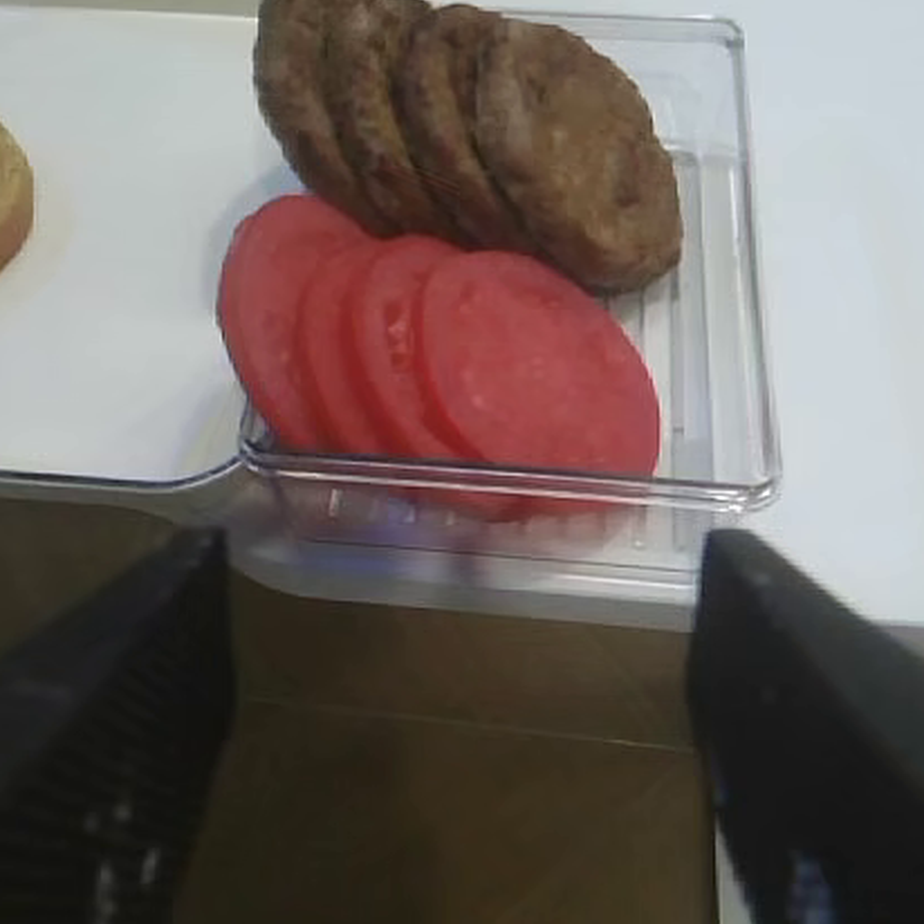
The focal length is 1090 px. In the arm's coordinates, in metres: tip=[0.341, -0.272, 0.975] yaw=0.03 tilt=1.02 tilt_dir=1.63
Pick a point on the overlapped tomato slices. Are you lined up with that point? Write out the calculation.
Overlapped tomato slices: at (442, 355)
Spot straight below the gripper: (494, 916)
Gap right in the image ≈ -0.010 m
Gap up in the image ≈ 0.124 m
Image right, in the arm's axes = (cos(yaw), sin(yaw)) = (cos(0.03), sin(0.03)) = (1.000, 0.030)
Image up, in the arm's axes = (-sin(yaw), cos(yaw)) = (-0.030, 1.000)
Move = gap right × image right + gap up × image up = -0.010 × (1.000, 0.030) + 0.124 × (-0.030, 1.000) = (-0.014, 0.124) m
Target = tip + move = (0.341, -0.272) + (-0.014, 0.124) = (0.327, -0.148) m
Distance to move = √((-0.014)² + 0.124²) = 0.125 m
Lined up (within 0.02 m)? 0.125 ≥ 0.02, so no
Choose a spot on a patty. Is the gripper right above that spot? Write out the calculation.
Patty: at (463, 140)
Spot straight below the gripper: (494, 916)
Gap right in the image ≈ -0.005 m
Gap up in the image ≈ 0.196 m
Image right, in the arm's axes = (cos(yaw), sin(yaw)) = (cos(0.03), sin(0.03)) = (1.000, 0.030)
Image up, in the arm's axes = (-sin(yaw), cos(yaw)) = (-0.030, 1.000)
Move = gap right × image right + gap up × image up = -0.005 × (1.000, 0.030) + 0.196 × (-0.030, 1.000) = (-0.011, 0.196) m
Target = tip + move = (0.341, -0.272) + (-0.011, 0.196) = (0.330, -0.076) m
Distance to move = √((-0.011)² + 0.196²) = 0.196 m
Lined up (within 0.02 m)? 0.196 ≥ 0.02, so no
